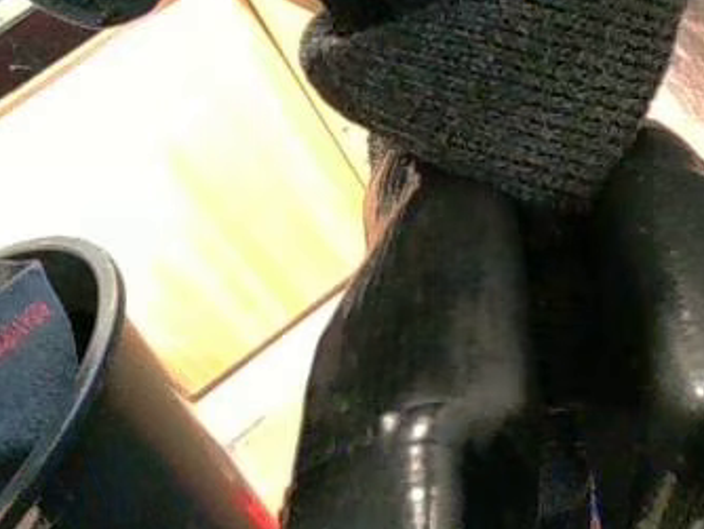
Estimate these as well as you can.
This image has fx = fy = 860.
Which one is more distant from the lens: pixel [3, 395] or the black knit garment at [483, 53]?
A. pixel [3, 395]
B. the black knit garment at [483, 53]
A
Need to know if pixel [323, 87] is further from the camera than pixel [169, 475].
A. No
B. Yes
A
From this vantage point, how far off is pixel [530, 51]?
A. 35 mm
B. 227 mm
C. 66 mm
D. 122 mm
C
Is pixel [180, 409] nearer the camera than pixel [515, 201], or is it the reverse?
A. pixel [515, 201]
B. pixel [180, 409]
A
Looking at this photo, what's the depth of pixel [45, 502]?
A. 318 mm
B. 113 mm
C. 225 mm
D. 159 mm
A
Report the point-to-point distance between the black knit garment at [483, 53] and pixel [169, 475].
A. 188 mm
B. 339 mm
B
